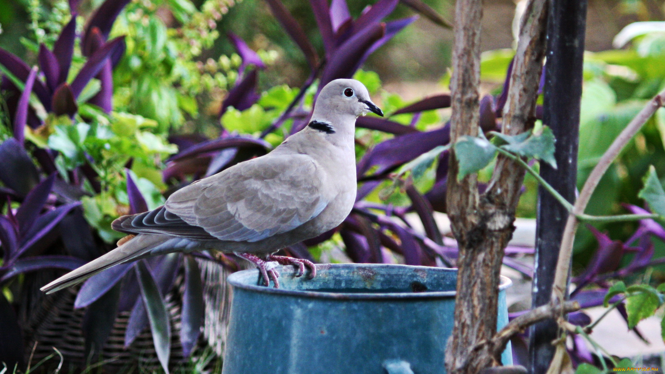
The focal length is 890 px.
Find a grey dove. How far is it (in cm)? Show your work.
Position in the image: (257, 196)
Edge pixels: (46, 292), (382, 114)
Apparent size = sqrt((382 - 46)^2 + (292 - 114)^2) = 380 px
Actual size ≈ 34.2 cm
Depth = focal length * actual size / apparent size = 890 * 34.2 / 380 = 80.1 cm
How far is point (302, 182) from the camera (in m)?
0.794
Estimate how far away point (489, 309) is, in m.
0.578
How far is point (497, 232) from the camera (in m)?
0.573
